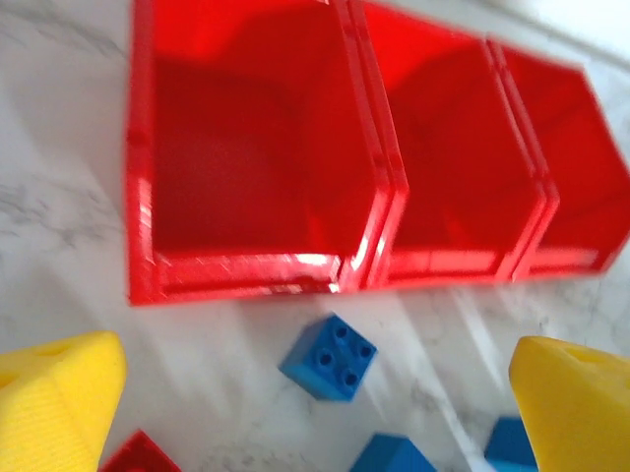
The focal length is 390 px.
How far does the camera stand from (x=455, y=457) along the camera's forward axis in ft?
0.787

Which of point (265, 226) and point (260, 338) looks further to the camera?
point (265, 226)

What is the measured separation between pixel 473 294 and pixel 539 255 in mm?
54

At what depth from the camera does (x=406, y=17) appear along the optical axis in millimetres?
256

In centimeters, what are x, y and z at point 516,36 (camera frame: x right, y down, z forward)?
(26.0, -25.3, 48.8)

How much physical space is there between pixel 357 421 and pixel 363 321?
0.059 metres

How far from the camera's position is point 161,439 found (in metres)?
0.183

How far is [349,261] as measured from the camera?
208 mm

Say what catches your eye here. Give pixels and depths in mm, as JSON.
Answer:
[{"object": "blue brick", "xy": [329, 357], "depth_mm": 188}]

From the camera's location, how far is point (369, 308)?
0.255 meters

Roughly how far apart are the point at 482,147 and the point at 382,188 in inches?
5.25

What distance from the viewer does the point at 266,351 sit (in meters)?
0.218

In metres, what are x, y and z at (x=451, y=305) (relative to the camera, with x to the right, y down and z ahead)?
(0.101, 0.052, 0.283)

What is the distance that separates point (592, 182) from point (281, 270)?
29.2 cm

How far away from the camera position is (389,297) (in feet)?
0.866

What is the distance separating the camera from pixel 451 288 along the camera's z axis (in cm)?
28.9

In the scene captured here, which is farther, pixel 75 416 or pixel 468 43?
pixel 468 43
